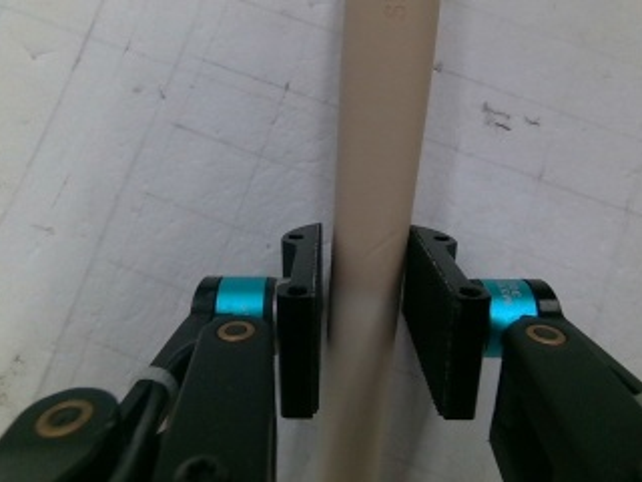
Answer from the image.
**Check if the handle located at (x=380, y=201) is closer to camera than the point at (x=101, y=141). (Y/N)**
Y

**distance camera the point at (x=45, y=45)
Use meters.**
0.118 m.

**Depth reading at the point at (x=293, y=314) in meters?**
Close to 0.073 m.

**Let me know the depth of the point at (x=31, y=77). Use meters.**
The depth is 0.117 m.

**The point at (x=498, y=237) is less than 0.3 m from camera, true? (Y/N)**
Y

**need distance the handle located at (x=380, y=201) to the point at (x=101, y=141)
Use meters.**
It comes to 0.078 m.

**If you stretched a string from the point at (x=31, y=77) straight to the point at (x=498, y=237), how long would it be in meters?**
Best guess: 0.131 m.

**Pick the farther one: the point at (x=265, y=318) or the point at (x=592, y=209).**
The point at (x=592, y=209), it's more distant.

